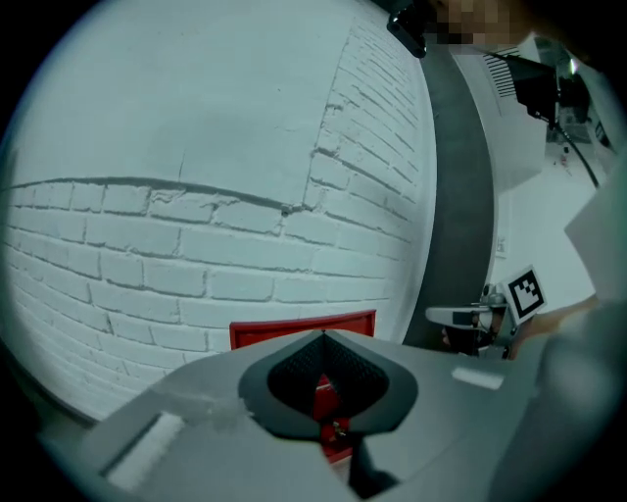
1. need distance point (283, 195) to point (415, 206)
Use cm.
42.4 cm.
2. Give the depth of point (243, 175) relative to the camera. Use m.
0.216 m.
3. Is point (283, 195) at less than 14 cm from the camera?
No.
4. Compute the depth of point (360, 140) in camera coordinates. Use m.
0.301 m.
